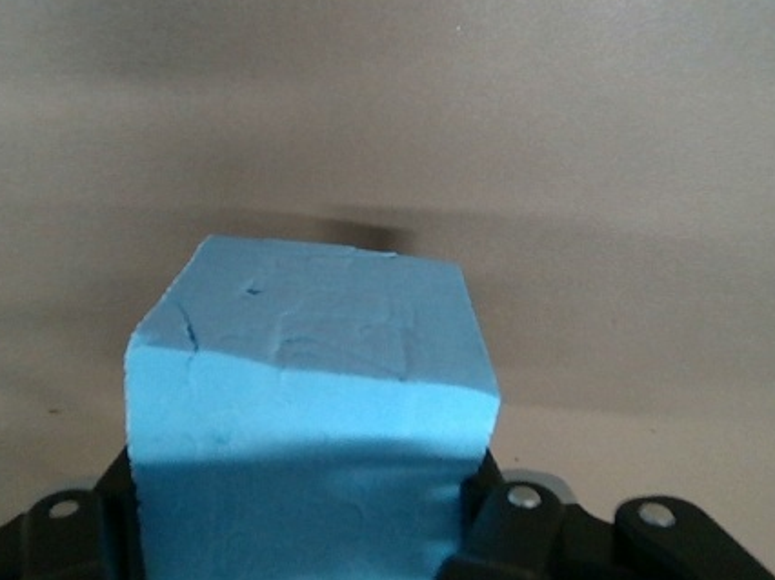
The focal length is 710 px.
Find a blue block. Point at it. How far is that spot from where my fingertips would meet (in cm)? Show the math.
Where the fingertips would meet: at (312, 442), depth: about 16.4 cm
Blue block: at (315, 400), depth: about 11.3 cm
Forward = object depth - fingertip depth = 11.3 - 16.4 = -5.1 cm
Right of the fingertips: about 0.4 cm
Down from the fingertips: about -2.5 cm
Total distance = sqrt(forward^2 + right^2 + down^2) = sqrt((-5.1)^2 + 0.4^2 + (-2.5)^2) = 5.7 cm
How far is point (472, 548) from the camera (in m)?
0.103
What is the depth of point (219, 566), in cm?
12.3
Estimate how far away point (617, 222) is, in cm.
19.5
